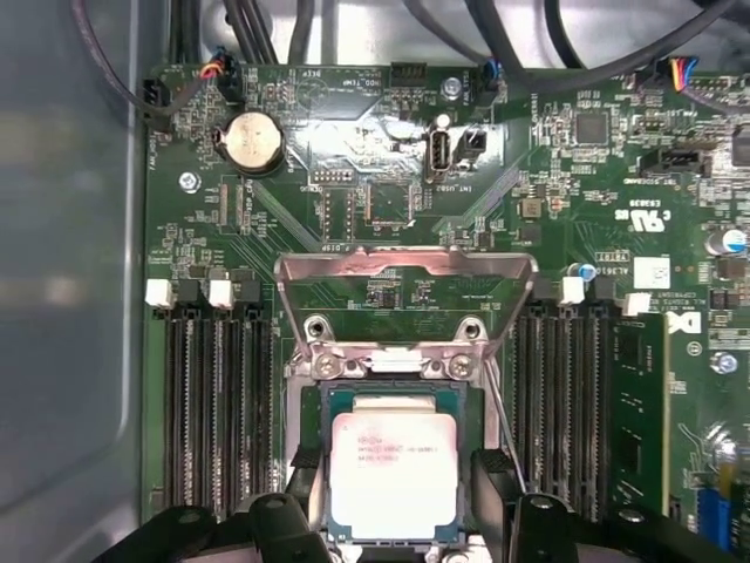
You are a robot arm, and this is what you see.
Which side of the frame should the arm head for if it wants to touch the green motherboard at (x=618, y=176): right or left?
right
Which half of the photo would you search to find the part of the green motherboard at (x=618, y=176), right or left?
right
